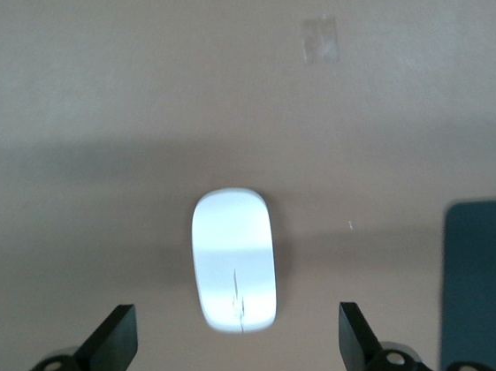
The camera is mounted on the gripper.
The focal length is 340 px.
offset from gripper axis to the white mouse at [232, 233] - left 1.1 cm, then up 1.5 cm
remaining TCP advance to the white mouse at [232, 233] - 9.3 cm
